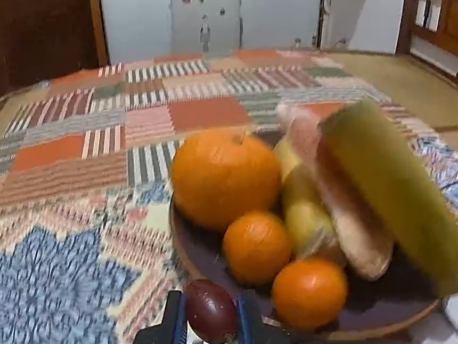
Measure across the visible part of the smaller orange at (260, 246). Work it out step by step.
Physical size ≈ 3.3 cm
Edges: (227, 261), (287, 235)
Apparent size = √((287 - 227)² + (261 - 235)²) = 65 px
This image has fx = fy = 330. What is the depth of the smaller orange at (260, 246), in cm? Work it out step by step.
Depth = focal length · physical size / apparent size = 330 · 3.3 / 65 = 16.8 cm
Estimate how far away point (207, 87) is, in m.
0.896
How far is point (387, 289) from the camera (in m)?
0.164
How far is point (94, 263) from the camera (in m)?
0.207
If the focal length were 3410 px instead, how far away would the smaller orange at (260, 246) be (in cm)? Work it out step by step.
Depth = focal length · physical size / apparent size = 3410 · 3.3 / 65 = 173.1 cm
